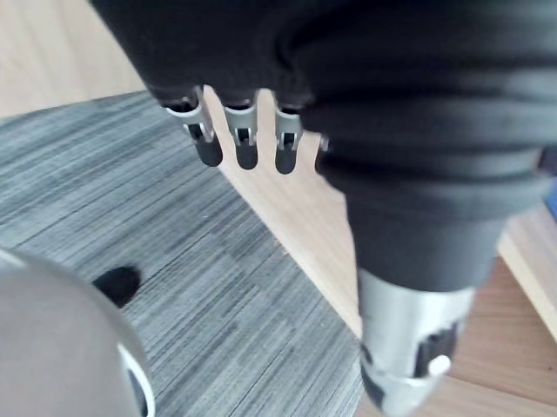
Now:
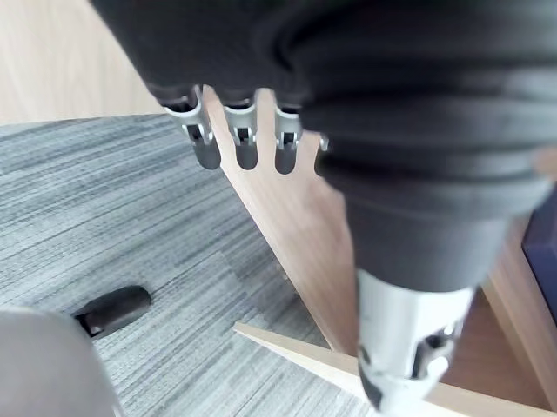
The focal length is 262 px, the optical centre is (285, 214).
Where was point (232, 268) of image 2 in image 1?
[226, 248]
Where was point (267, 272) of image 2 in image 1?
[264, 249]
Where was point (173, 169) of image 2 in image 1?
[148, 153]
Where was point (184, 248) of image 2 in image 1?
[173, 233]
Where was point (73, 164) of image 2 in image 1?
[42, 160]
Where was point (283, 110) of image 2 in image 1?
on the gripper
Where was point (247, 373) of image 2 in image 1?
[255, 350]
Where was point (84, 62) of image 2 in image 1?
[12, 42]
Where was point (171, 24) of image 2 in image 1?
on the gripper
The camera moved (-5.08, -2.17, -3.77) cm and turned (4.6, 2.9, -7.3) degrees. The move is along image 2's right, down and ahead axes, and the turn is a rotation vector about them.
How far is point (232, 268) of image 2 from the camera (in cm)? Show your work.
Same point in image 1: (226, 248)
Lens distortion: small
With the camera's turn undone = (226, 248) rotated by (-4.6, -2.9, 7.3) degrees = (206, 261)
Shift in x = 206 - 232 = -26 px
Pixels from centre = 206 - 285 = -79 px
Depth = (focal length × move right - pixels from centre × move ahead) / shift = (262 × (-5.08) - (-79) × (-3.77)) / (-26) = (-1330.96 - 297.83) / (-26) = -1628.79 / (-26) = 62.6 cm
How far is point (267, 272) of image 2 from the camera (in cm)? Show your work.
Same point in image 1: (264, 249)
Lens distortion: small
With the camera's turn undone = (264, 249) rotated by (-4.6, -2.9, 7.3) degrees = (245, 267)
Shift in x = 245 - 267 = -22 px
Pixels from centre = 245 - 285 = -40 px
Depth = (focal length × move right - pixels from centre × move ahead) / shift = (262 × (-5.08) - (-40) × (-3.77)) / (-22) = (-1330.96 - 150.8) / (-22) = -1481.76 / (-22) = 67.4 cm
